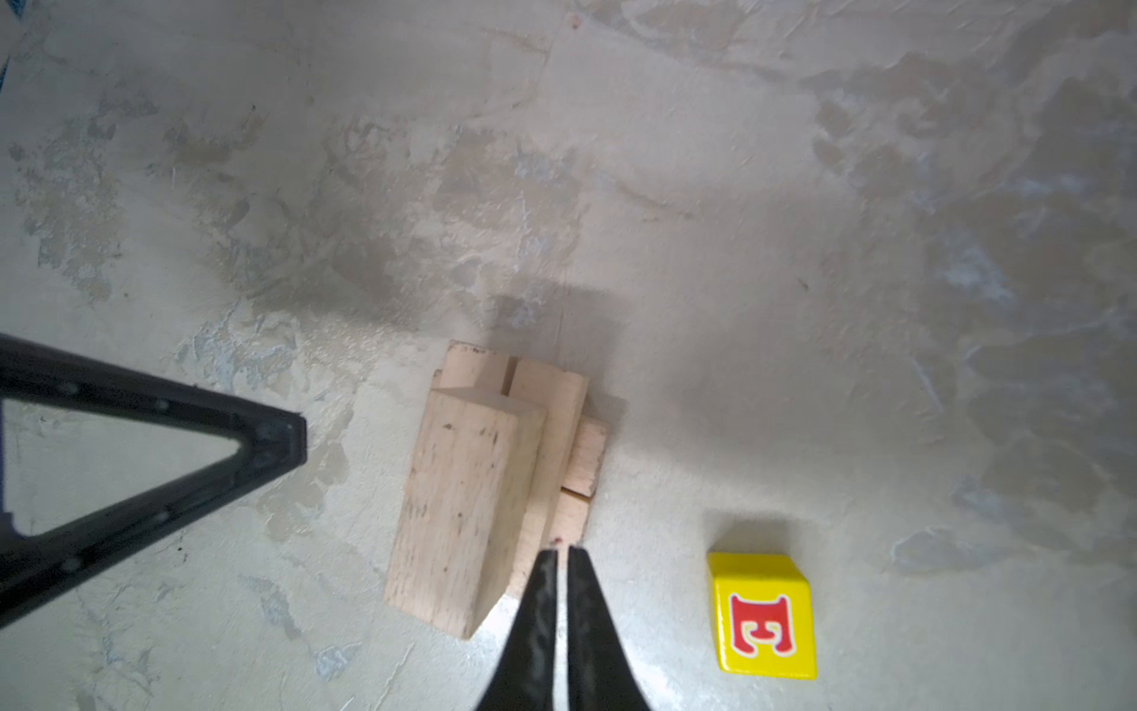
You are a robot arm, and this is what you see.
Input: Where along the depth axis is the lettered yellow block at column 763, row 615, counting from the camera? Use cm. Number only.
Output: 12.7
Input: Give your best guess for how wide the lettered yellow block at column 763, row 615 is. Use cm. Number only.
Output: 3.0
